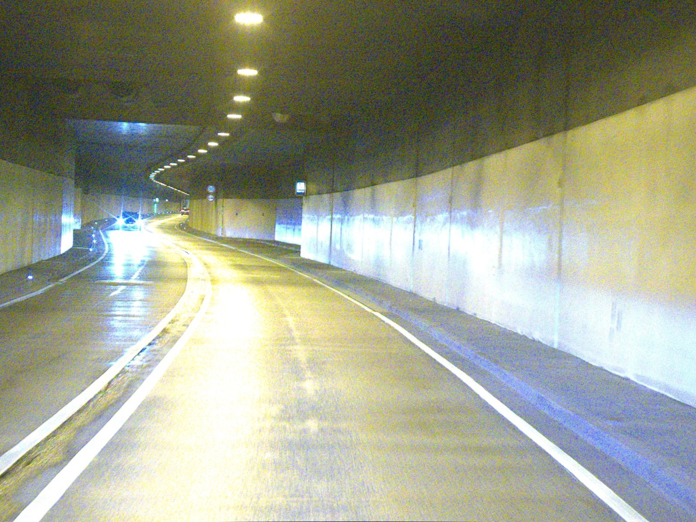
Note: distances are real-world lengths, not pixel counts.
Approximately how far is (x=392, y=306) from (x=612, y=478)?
1823cm

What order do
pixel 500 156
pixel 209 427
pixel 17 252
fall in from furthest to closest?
pixel 17 252
pixel 500 156
pixel 209 427

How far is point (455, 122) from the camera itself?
29904 mm

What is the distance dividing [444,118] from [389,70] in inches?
72.0

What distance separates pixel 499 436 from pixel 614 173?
5.69 m

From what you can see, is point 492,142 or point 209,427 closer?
point 209,427

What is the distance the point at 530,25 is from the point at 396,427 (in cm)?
1135

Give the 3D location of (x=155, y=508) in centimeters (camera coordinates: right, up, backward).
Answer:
(-106, -135, -822)

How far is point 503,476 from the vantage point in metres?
9.22

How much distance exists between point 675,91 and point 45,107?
30.6m

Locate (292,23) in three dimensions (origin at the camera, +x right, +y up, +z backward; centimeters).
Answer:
(-87, 369, -2327)

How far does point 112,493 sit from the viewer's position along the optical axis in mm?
8651

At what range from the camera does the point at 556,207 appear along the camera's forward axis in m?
19.2

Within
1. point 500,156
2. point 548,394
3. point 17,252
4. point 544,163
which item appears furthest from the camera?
point 17,252

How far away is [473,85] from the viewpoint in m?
27.2

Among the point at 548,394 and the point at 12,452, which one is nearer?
the point at 12,452

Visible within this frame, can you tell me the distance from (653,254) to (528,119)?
24.8 feet

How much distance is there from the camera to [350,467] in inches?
374

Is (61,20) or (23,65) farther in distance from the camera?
(23,65)

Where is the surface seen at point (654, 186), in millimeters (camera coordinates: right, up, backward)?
(2907, 703, -14154)

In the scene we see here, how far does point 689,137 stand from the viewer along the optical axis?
42.5ft

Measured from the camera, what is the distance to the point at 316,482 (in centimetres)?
893

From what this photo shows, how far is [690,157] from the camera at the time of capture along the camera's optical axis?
12.9 m
